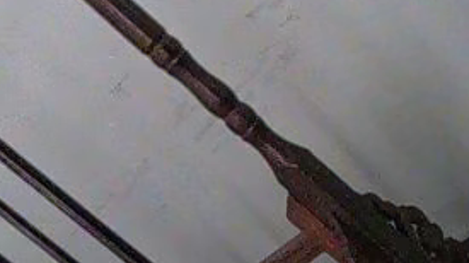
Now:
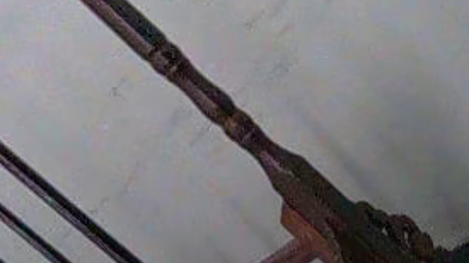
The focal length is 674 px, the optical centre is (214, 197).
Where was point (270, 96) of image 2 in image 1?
[274, 88]
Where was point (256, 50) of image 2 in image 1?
[260, 42]
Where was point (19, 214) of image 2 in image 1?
[26, 213]
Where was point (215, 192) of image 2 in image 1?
[222, 186]
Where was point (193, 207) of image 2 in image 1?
[200, 202]
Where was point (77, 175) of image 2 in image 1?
[83, 172]
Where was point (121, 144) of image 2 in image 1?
[126, 140]
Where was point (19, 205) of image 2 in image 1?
[26, 204]
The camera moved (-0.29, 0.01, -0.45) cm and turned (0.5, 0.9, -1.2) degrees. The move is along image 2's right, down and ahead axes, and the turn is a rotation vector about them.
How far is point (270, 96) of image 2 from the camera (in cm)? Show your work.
In image 1: (274, 88)
Lens distortion: small
With the camera's turn undone = (274, 88) rotated by (-0.5, -0.9, 1.2) degrees = (265, 95)
Shift in x = 265 - 270 = -5 px, too small to triangulate
Estimated depth ~ 40.0 cm
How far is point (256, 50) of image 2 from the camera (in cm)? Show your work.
In image 1: (260, 42)
Lens distortion: small
With the camera's turn undone = (260, 42) rotated by (-0.5, -0.9, 1.2) degrees = (252, 49)
Shift in x = 252 - 256 = -4 px, too small to triangulate
Estimated depth ~ 38.3 cm
